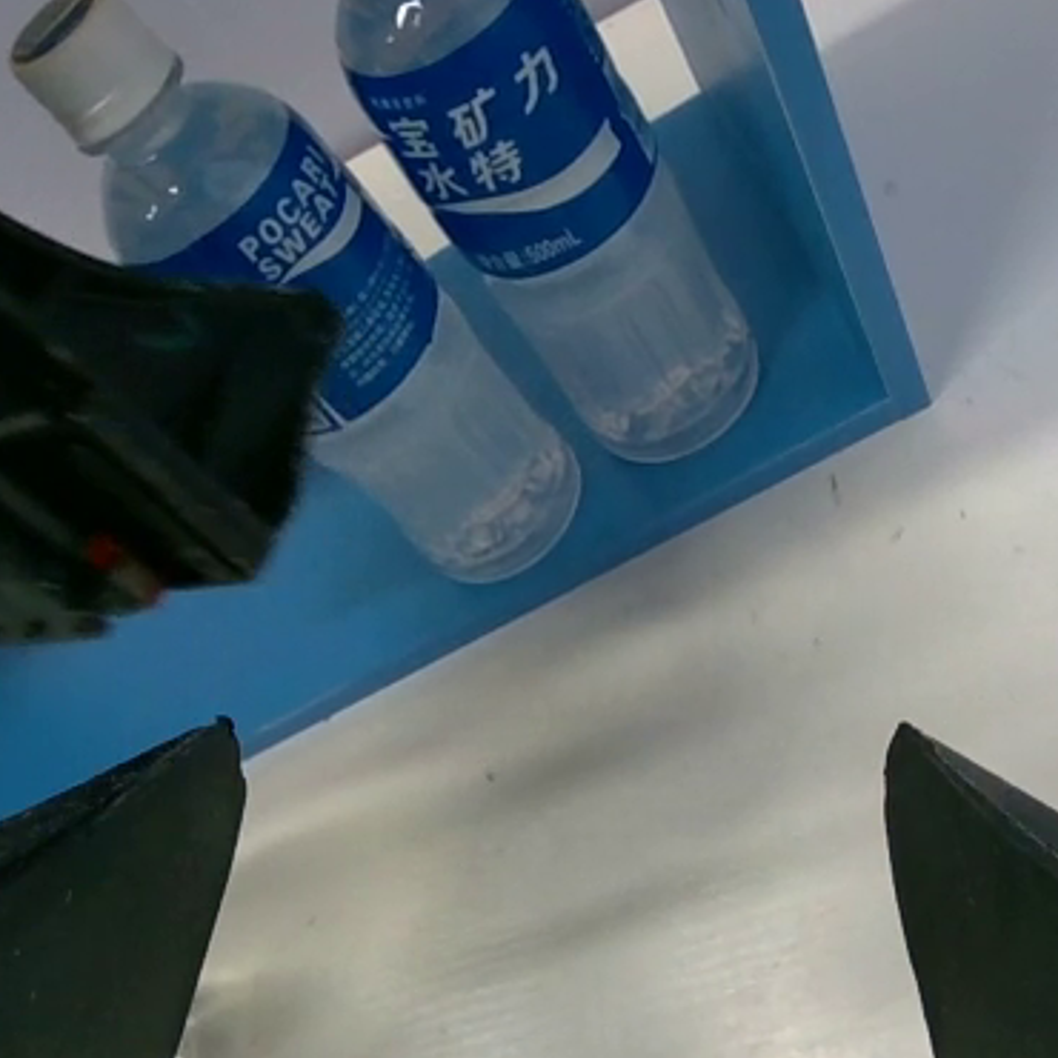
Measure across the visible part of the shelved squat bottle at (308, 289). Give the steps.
True size ≈ 20.8 cm
Opposite edges: (37, 13), (557, 541)
Apparent size = √((557 - 37)² + (541 - 13)²) = 741 px
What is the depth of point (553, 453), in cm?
38.1
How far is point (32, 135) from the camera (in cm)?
56.7
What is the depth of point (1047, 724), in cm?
30.2
